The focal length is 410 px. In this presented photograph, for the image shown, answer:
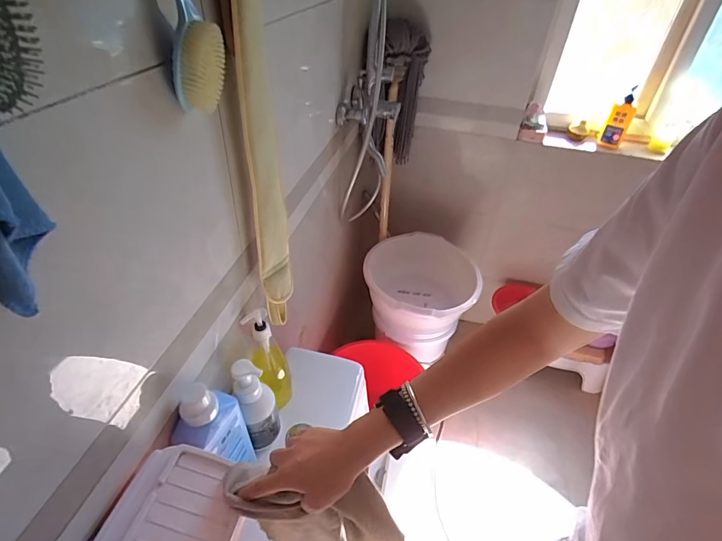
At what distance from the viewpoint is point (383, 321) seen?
1.408 m

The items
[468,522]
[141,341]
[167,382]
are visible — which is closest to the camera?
[167,382]

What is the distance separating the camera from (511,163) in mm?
1489

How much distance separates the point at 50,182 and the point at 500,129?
135.9 cm

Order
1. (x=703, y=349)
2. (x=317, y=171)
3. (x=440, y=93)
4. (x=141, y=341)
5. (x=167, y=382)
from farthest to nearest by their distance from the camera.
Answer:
(x=440, y=93) > (x=317, y=171) > (x=141, y=341) > (x=167, y=382) > (x=703, y=349)

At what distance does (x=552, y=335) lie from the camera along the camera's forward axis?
0.393 metres

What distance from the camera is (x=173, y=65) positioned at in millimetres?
411

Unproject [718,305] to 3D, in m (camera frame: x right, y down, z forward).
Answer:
(0.180, 0.018, 0.205)

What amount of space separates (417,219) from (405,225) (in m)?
0.052

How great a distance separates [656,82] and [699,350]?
1.542m

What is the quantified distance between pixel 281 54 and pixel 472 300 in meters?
0.899

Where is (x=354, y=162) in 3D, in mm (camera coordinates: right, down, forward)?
(-21, -353, 1340)

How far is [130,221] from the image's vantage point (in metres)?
0.502

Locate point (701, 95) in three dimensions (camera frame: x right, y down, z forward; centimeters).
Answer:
(114.0, -58.8, 137.0)

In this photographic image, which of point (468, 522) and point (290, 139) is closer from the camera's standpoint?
point (468, 522)

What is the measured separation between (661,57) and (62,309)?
171.7 cm

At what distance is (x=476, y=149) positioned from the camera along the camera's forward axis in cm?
147.3

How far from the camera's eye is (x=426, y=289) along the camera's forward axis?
152.8cm

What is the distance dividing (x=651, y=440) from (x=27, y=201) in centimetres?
41.5

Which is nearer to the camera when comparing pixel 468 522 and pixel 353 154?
pixel 468 522

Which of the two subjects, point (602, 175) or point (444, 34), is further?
point (602, 175)

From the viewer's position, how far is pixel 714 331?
203 millimetres

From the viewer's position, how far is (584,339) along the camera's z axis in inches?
15.27
